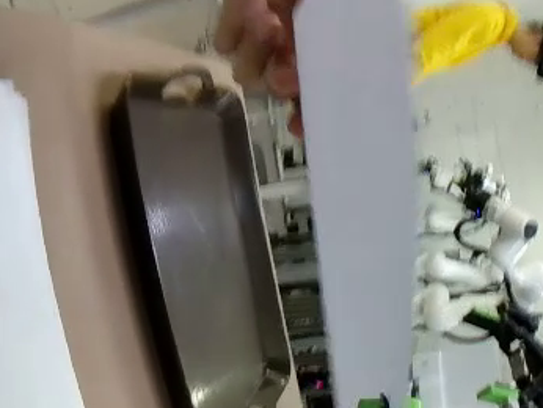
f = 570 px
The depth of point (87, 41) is 0.45 m.
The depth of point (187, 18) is 2.78 m.
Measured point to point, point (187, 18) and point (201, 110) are 2.32 m apart.
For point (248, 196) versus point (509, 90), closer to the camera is point (248, 196).
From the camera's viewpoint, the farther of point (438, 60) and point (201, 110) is point (438, 60).
